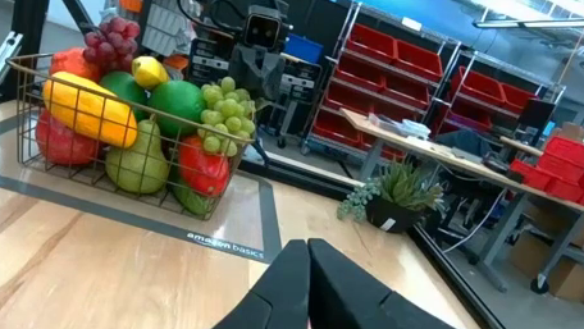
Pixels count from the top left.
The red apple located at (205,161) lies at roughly 0.493 m from the camera.
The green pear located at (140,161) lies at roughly 0.481 m from the camera.
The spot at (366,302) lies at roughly 0.069 m from the camera.
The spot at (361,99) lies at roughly 4.537 m from the camera.
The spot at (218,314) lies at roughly 0.358 m from the camera.
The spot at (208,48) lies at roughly 0.569 m from the camera.
